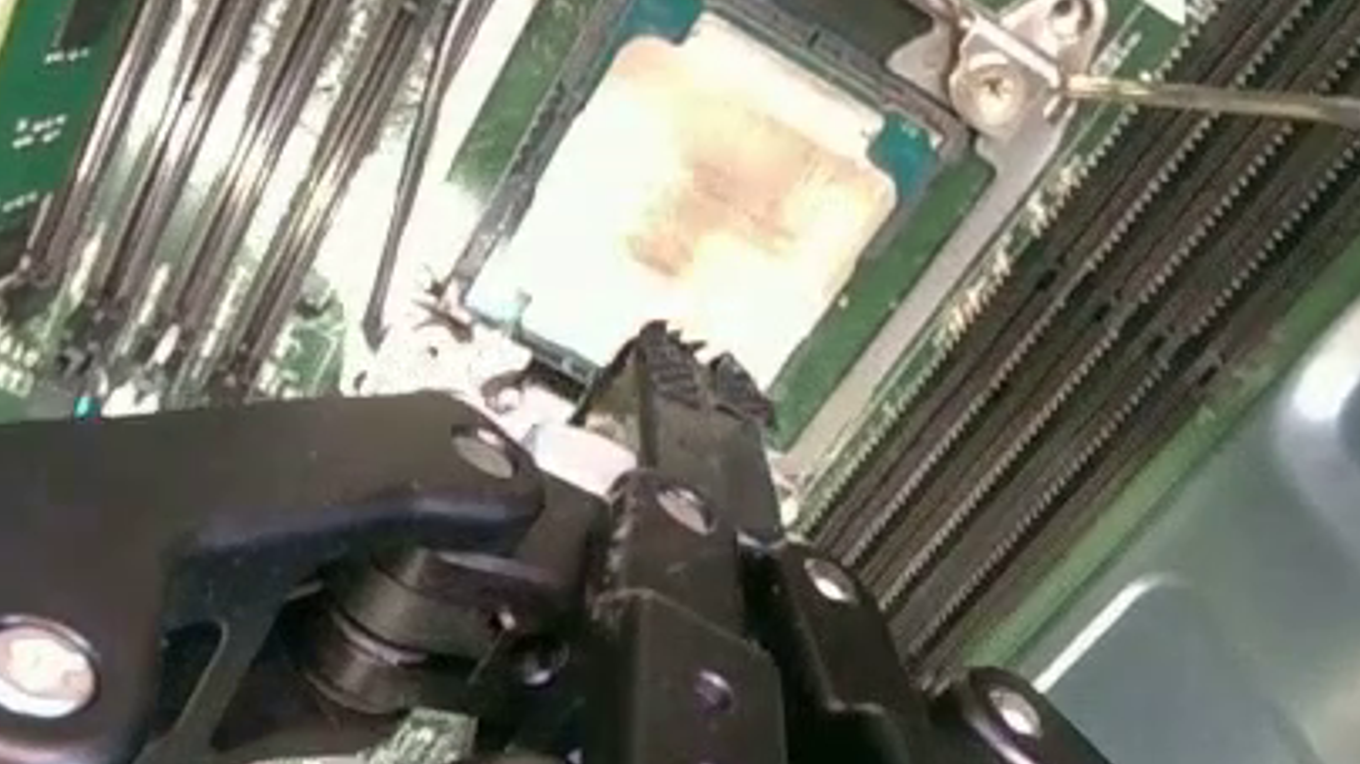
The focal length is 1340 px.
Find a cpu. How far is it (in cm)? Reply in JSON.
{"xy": [708, 196], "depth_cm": 17.6}
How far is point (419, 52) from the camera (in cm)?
17.4
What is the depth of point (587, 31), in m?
0.171
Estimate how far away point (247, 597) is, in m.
0.094
